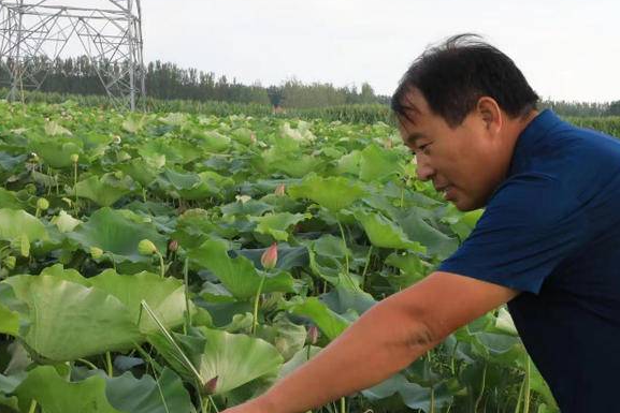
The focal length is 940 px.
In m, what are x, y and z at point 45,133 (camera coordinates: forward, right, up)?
(5.53, -1.53, 0.42)

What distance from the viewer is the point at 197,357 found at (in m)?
1.77

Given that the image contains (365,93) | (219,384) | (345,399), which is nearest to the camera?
(219,384)

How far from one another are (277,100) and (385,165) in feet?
143

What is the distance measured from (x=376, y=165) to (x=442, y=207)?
331mm

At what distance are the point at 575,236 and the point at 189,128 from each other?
6.31 metres

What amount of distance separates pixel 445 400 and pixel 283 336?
1.31 feet

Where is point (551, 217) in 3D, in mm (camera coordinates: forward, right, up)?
(1357, 351, -15)

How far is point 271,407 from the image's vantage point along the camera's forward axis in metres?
1.34

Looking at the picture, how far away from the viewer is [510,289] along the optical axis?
53.0 inches

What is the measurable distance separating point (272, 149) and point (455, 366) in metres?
2.37

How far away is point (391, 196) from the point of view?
386 cm

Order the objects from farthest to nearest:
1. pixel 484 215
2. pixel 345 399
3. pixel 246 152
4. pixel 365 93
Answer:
1. pixel 365 93
2. pixel 246 152
3. pixel 345 399
4. pixel 484 215

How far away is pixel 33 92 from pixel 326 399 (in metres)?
24.7

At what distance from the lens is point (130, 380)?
5.49ft

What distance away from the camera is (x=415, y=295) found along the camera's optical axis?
1327 mm

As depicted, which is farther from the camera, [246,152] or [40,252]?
[246,152]

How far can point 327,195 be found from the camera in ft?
9.97

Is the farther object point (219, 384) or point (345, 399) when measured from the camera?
point (345, 399)

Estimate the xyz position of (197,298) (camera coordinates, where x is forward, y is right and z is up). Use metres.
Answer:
(2.38, -0.28, -0.23)

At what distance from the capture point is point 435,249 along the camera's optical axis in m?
3.14

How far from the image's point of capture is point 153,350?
2.34 metres

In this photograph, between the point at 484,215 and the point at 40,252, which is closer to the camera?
the point at 484,215
